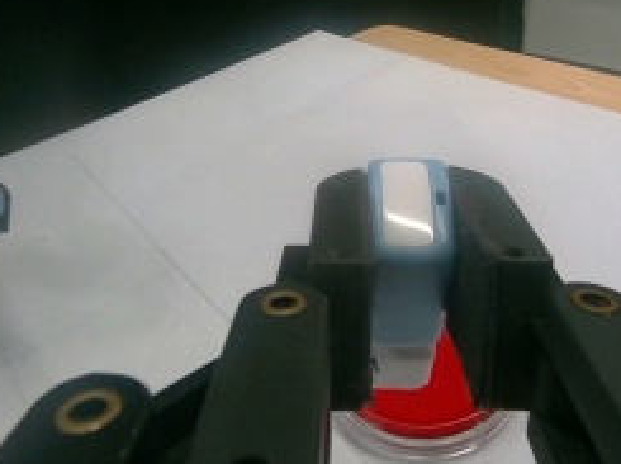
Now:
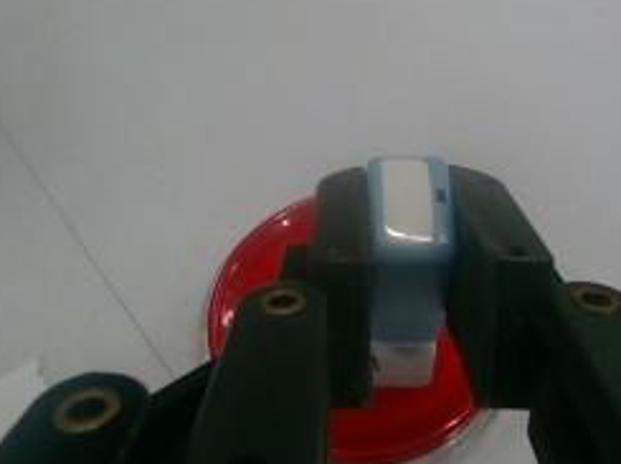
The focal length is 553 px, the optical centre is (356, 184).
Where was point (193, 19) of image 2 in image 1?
[288, 179]
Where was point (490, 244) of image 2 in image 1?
on the gripper
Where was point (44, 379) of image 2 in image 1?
hidden
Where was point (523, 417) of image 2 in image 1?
[530, 416]
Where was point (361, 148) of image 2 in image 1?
hidden
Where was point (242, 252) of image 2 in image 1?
hidden
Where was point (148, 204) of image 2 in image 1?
hidden
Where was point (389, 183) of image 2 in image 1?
moved
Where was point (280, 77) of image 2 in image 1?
hidden
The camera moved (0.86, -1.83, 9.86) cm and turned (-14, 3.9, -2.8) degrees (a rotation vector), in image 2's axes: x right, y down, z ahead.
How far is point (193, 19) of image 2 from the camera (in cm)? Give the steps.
Same point in image 1: (288, 179)
Lens distortion: small
Corrected for the turn = (288, 179) rotated by (14, -3.9, 2.8) degrees = (250, 35)
Parallax in x = 250 − 193 = 57 px
Pixels from centre = 250 − 356 = -106 px
Depth = (focal length × move right − pixels from centre × move ahead) ÷ parallax = (553 × 0.86 − (-106) × 9.86) ÷ 57 = (475.58 − (-1045.16)) ÷ 57 = 1520.74 ÷ 57 = 26.7 cm
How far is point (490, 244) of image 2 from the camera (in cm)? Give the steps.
Same point in image 1: it moves with the camera, so can't triangulate
Depth by eye ≈ 7.3 cm
